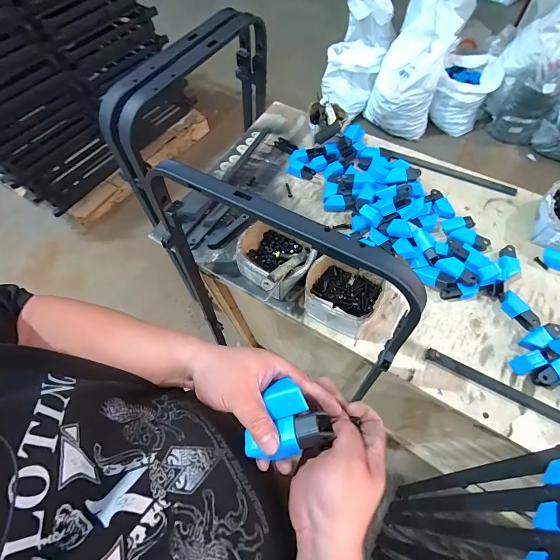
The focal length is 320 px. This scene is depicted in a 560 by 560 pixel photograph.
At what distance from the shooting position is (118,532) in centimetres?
21.3

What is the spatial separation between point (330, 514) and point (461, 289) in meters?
0.56

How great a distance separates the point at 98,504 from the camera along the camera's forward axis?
222 millimetres

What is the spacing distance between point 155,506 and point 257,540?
0.289 ft

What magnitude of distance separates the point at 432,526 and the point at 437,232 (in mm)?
706

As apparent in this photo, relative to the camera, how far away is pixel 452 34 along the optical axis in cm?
169.5

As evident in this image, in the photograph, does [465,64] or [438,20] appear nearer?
[438,20]

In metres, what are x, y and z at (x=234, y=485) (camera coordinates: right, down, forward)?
(-0.040, 0.181, 0.295)

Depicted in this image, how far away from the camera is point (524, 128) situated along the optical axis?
6.394ft

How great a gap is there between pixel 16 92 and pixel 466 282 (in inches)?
75.41

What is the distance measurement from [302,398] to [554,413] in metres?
0.56

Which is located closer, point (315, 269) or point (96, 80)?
point (315, 269)

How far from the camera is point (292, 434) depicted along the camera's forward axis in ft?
1.04

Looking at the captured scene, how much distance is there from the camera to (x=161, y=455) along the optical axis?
0.885 feet

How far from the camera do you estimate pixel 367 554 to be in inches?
42.40

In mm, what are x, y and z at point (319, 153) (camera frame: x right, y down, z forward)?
(113, -357, 882)

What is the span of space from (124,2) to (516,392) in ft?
7.28

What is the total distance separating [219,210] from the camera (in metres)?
0.84

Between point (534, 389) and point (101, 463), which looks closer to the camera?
point (101, 463)

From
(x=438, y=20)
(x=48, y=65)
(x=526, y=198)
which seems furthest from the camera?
(x=438, y=20)

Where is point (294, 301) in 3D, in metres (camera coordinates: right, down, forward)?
(0.034, 0.045, 0.727)

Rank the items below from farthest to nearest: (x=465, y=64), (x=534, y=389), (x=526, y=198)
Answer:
(x=465, y=64), (x=526, y=198), (x=534, y=389)

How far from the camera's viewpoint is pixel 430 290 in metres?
0.71
